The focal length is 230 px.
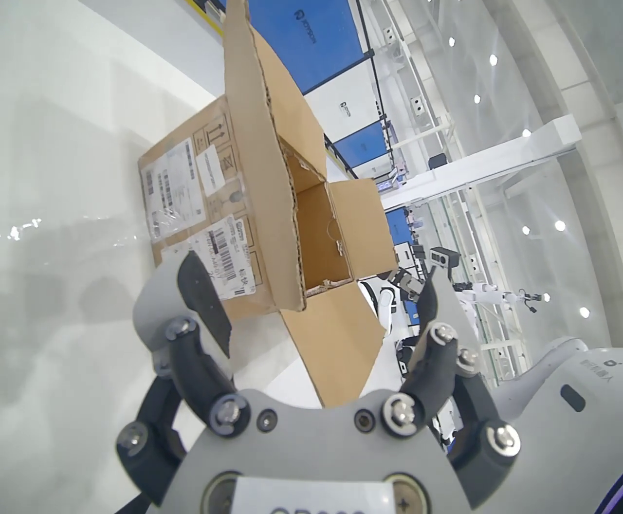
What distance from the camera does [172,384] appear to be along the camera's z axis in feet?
0.261

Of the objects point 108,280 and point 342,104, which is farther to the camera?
point 342,104

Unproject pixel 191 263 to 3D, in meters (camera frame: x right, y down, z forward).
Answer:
(-0.056, 0.003, 0.101)

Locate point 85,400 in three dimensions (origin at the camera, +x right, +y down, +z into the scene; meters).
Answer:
(-0.204, 0.126, 0.187)

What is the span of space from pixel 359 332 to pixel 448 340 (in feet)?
0.944

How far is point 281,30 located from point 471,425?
2.955m

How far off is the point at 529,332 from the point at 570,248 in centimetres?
203.3

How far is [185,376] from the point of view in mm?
69

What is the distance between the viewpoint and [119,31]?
307 millimetres

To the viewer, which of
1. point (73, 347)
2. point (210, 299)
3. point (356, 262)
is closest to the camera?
point (210, 299)

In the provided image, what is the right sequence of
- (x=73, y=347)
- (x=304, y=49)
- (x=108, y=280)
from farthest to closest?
(x=304, y=49), (x=108, y=280), (x=73, y=347)

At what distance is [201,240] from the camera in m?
0.259

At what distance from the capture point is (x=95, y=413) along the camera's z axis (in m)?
0.191

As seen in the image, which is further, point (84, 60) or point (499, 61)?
point (499, 61)

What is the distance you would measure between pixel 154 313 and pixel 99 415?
0.704 feet

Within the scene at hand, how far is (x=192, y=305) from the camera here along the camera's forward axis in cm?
8.6

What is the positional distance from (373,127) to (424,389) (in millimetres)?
4364

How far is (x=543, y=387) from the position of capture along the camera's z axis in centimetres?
41.2

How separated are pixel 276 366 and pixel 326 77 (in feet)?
10.670

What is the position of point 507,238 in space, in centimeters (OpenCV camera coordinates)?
(442.7, -43.4, 527.7)

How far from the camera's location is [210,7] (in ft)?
5.822

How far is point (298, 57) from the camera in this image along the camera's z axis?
2369 mm

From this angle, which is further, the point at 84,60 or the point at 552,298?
the point at 552,298
